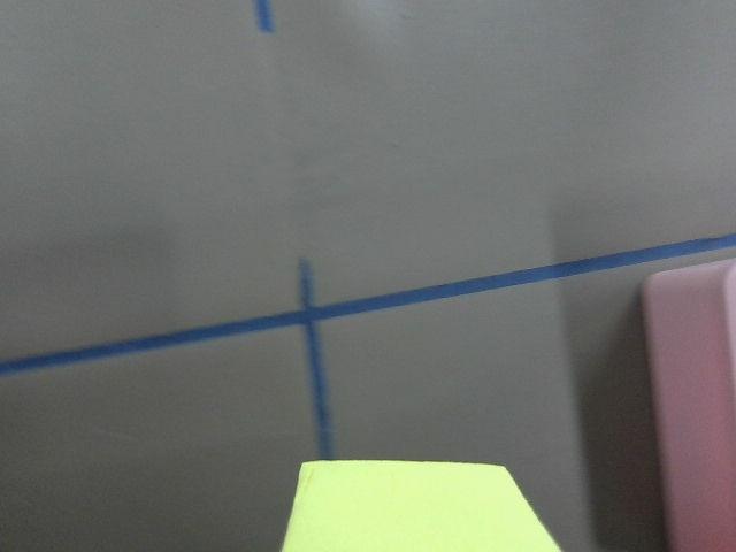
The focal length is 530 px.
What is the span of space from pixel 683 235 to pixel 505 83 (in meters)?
0.172

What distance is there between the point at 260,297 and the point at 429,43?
0.218 meters

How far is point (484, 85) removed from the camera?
385 millimetres

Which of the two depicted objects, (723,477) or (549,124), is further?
(549,124)

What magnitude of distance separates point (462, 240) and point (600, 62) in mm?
165

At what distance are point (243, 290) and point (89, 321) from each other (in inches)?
4.26

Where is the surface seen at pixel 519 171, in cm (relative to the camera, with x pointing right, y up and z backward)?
(10.9, 7.8, -38.7)

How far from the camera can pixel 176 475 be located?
0.375 m

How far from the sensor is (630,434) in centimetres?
39.1

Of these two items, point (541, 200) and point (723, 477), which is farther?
point (541, 200)

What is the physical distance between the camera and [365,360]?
38.2 cm

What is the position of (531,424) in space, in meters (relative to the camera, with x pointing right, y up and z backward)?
(0.119, -0.106, -0.389)

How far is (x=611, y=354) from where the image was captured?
0.390 metres

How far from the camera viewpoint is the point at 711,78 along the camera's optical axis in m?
0.394

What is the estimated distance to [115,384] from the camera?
37.2 cm

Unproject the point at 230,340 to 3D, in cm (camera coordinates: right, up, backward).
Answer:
(-9.7, -4.4, -37.7)

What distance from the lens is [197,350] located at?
14.78 inches

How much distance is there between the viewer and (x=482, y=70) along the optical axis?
0.385 m

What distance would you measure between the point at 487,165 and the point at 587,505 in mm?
259

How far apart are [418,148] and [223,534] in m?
0.306
